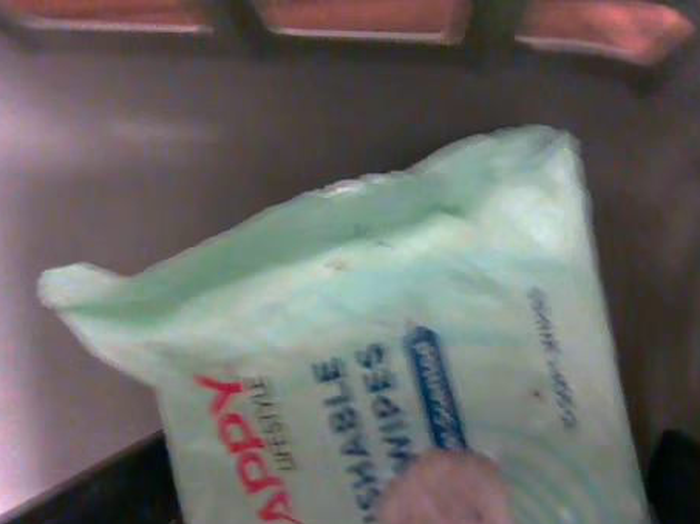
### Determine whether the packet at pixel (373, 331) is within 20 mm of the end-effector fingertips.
No.

